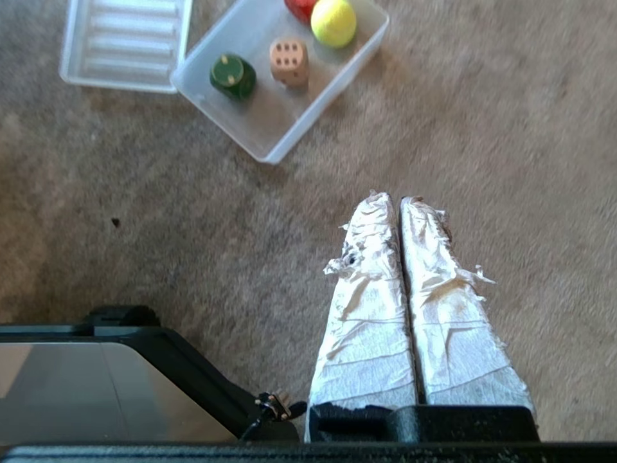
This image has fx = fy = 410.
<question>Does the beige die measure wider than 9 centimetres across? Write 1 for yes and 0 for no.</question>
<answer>0</answer>
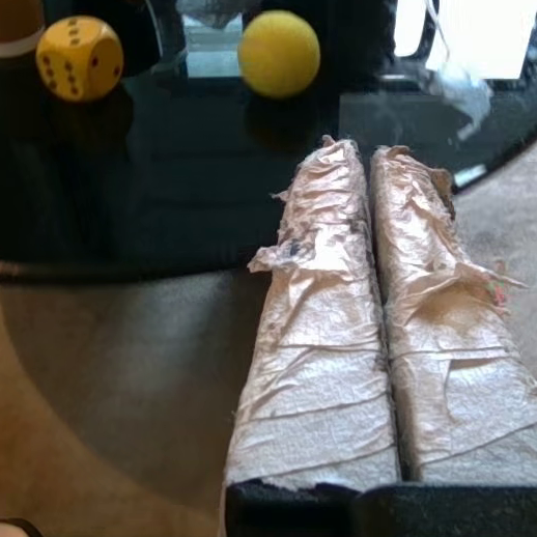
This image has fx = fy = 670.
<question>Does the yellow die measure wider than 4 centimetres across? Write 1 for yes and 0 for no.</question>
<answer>1</answer>
